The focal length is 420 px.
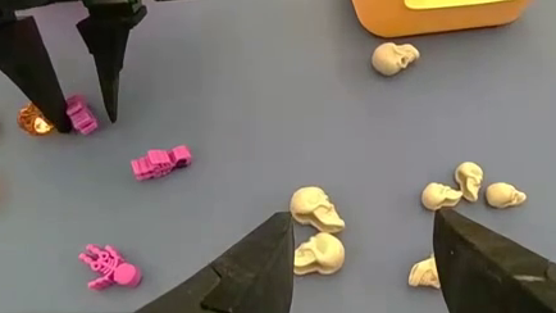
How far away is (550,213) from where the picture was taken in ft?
0.79

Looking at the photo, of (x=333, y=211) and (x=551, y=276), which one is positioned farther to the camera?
(x=333, y=211)

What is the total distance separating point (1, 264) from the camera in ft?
0.80

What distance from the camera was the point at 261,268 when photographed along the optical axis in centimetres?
7.2

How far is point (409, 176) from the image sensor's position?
0.26 m

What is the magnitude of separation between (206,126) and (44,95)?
9.7 cm

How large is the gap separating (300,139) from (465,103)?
0.12m

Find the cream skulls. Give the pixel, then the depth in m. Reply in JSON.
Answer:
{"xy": [317, 209], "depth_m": 0.234}

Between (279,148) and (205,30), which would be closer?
(279,148)

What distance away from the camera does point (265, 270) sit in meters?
0.07

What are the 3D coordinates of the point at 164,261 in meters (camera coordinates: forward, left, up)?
(0.241, 0.063, -0.059)

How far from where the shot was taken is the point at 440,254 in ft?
0.32

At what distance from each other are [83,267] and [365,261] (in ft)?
0.52

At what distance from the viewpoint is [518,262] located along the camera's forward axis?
0.232 feet

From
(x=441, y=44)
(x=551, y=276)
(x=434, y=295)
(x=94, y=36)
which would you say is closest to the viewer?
(x=551, y=276)

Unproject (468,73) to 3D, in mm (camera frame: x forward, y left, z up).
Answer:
(299, -143, 62)

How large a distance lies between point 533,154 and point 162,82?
262 mm

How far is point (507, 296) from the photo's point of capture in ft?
0.22
